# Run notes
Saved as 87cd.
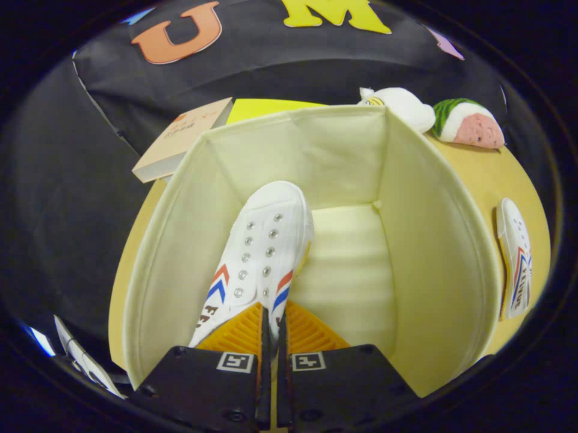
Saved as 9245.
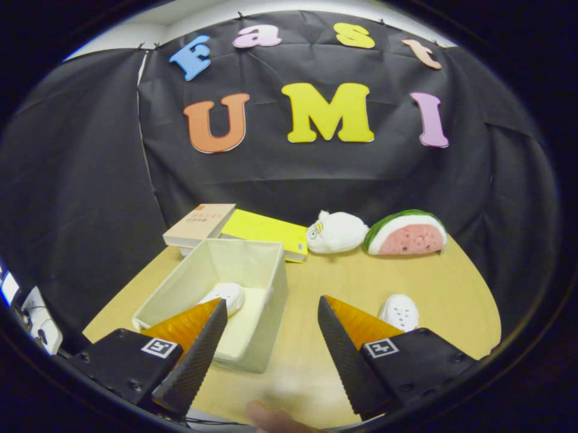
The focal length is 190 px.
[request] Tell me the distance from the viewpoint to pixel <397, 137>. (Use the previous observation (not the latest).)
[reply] 0.154 m.
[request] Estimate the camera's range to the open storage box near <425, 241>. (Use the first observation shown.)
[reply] 0.133 m.
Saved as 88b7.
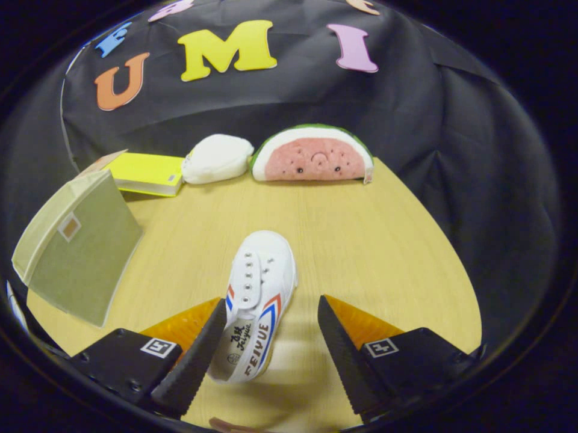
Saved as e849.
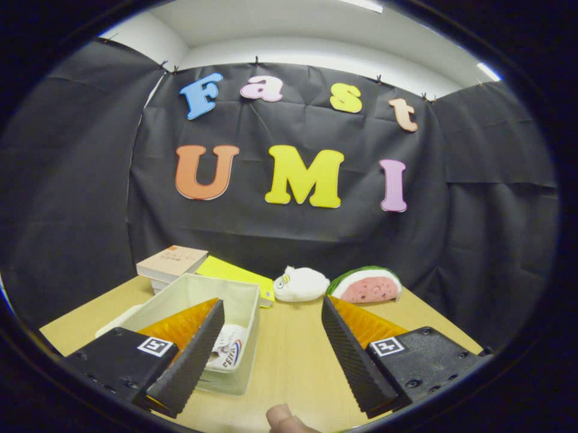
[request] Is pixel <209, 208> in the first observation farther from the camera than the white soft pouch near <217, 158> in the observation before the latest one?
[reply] No.
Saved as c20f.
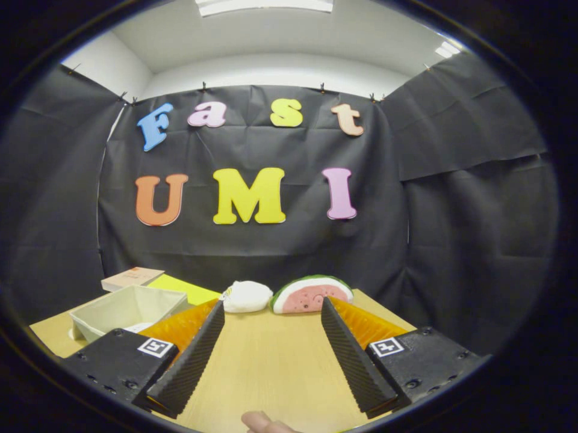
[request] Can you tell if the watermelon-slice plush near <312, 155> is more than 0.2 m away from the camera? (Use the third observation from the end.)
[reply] Yes.
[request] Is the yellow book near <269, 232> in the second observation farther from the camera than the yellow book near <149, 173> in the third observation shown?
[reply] Yes.
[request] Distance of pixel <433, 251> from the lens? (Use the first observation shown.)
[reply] 0.121 m.
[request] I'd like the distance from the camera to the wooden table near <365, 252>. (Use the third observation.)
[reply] 0.293 m.
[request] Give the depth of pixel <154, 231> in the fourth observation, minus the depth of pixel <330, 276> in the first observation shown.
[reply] 0.590 m.
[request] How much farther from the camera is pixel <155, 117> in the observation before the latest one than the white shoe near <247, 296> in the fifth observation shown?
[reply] 0.143 m.
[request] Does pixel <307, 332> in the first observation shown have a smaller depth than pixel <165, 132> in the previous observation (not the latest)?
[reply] Yes.
